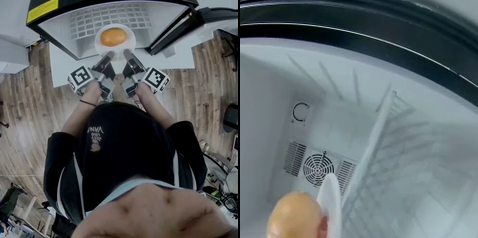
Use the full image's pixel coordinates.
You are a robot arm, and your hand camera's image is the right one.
How far from the camera would you say the food seen at <292, 220> is?
A) 10.9 cm B) 5.3 cm C) 1.3 cm D) 2.6 cm
Answer: A)
Checking: how far is the spot at pixel <359, 112> from the spot at pixel <361, 213>?
A) 62.7 cm B) 22.6 cm C) 104.3 cm D) 37.7 cm
Answer: B)
How far does the spot at pixel <374, 61> lie from the point of view of this shot?
A) 14.7 cm B) 22.2 cm C) 50.9 cm D) 33.6 cm
Answer: A)
So how far away from us is the spot at pixel <450, 96> in this picture?
A) 14.6 cm B) 22.0 cm
Answer: A)
distance from camera to the spot at pixel <291, 112>?
A) 67.2 cm B) 142.5 cm C) 31.7 cm
Answer: C)
What distance separates the spot at pixel <361, 213> from the camera?
A) 13.8 cm B) 3.2 cm C) 28.7 cm D) 6.7 cm
Answer: C)
Determine whether the spot at pixel <359, 112> or the spot at pixel <380, 99> is closer to the camera.
A) the spot at pixel <359, 112> B) the spot at pixel <380, 99>
Answer: B)
how far away is the spot at pixel <306, 120> from the camera in this shot
A) 8.8 cm B) 16.6 cm C) 4.7 cm D) 31.4 cm
Answer: D)
